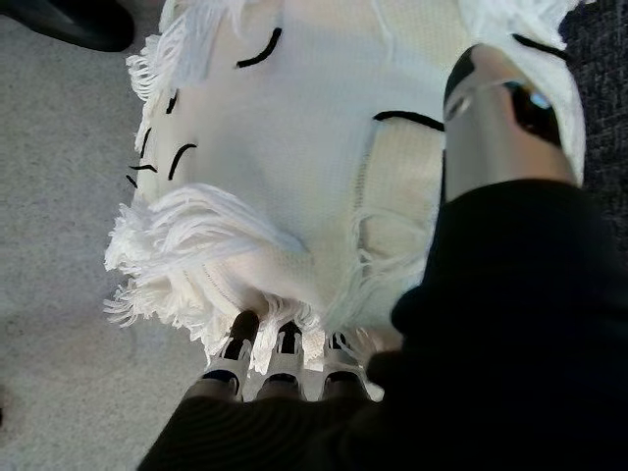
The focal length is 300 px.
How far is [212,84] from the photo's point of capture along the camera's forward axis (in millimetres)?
137

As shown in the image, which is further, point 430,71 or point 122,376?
point 122,376

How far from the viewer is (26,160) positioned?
1.024 ft

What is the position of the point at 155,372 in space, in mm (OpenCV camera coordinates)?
(-176, 157, 345)

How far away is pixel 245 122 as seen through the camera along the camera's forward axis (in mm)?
122

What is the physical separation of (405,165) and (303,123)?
1.56 inches

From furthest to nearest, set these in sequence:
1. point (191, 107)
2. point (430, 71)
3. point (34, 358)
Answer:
1. point (34, 358)
2. point (191, 107)
3. point (430, 71)

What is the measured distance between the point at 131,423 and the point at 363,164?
390 mm

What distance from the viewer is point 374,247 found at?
96 millimetres

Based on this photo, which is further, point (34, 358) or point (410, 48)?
point (34, 358)

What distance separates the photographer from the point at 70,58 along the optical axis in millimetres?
341

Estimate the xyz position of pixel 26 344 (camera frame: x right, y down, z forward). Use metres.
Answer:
(-0.282, 0.108, 0.296)

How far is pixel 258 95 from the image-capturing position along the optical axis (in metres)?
0.119

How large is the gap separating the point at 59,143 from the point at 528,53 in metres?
0.418

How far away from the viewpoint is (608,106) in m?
0.127

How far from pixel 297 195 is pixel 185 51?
10.8 cm

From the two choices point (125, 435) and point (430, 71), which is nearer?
point (430, 71)

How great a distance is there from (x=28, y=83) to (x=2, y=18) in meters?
0.080

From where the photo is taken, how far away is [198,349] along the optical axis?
1.206ft

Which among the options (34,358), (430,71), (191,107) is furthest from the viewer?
(34,358)

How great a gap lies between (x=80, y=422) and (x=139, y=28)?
465 mm

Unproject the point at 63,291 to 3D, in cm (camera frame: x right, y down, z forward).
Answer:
(-25.9, 5.8, 31.5)

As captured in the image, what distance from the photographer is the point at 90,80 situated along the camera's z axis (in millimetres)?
348
